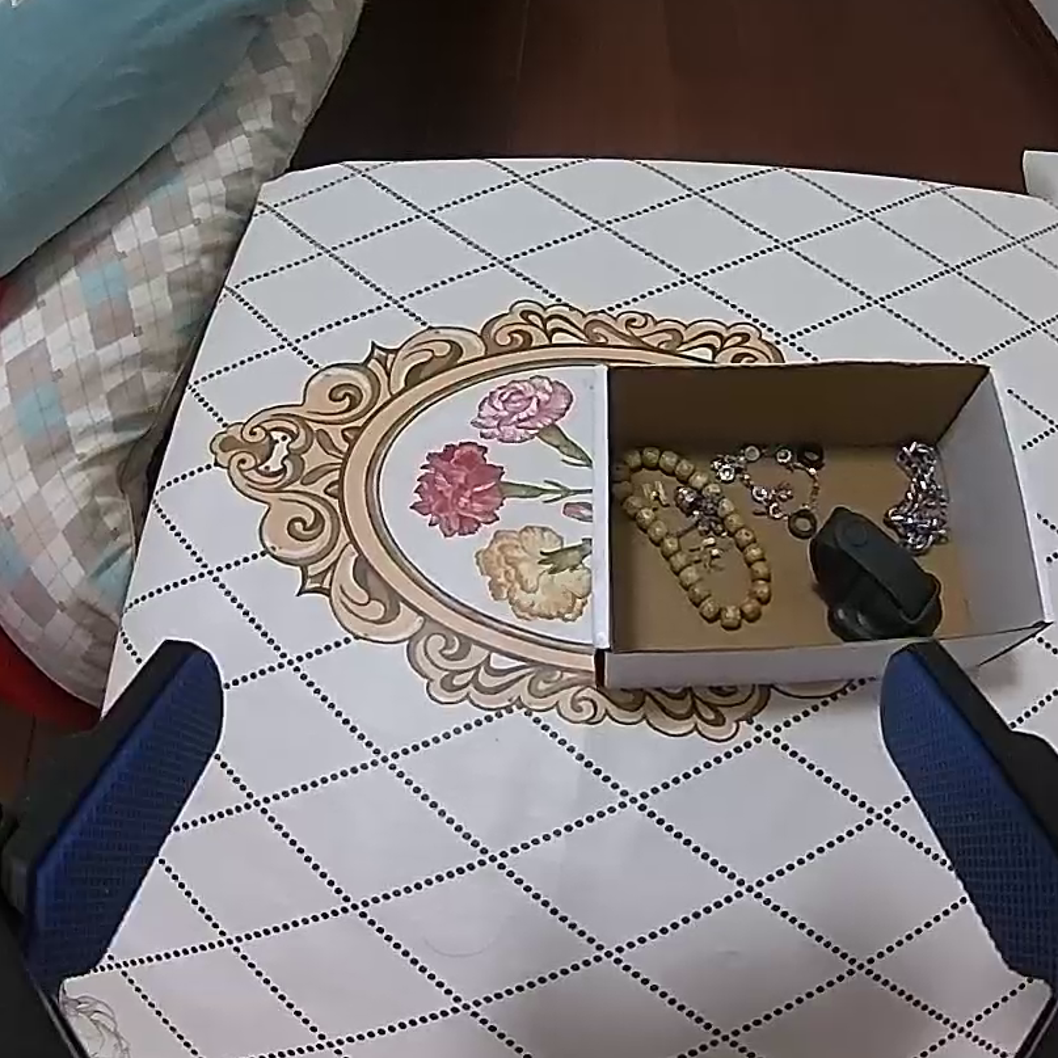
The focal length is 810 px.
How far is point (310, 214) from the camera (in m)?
0.487
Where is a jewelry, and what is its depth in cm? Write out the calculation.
Location: (688, 548)
Edges: (635, 448), (761, 614)
Size in pixels = √((761 − 635)² + (614 − 448)²) = 208 px
Physical size ≈ 9.8 cm
Distance from the camera = focal length × physical size / size in pixels = 810 × 9.8 / 208 = 38.2 cm
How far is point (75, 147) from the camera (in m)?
0.413
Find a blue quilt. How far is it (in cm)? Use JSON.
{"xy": [33, 3], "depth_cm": 38.9}
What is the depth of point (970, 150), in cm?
113.5
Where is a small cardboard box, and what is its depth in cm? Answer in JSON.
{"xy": [704, 412], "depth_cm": 35.7}
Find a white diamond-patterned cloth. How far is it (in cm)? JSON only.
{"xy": [426, 956], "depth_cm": 27.6}
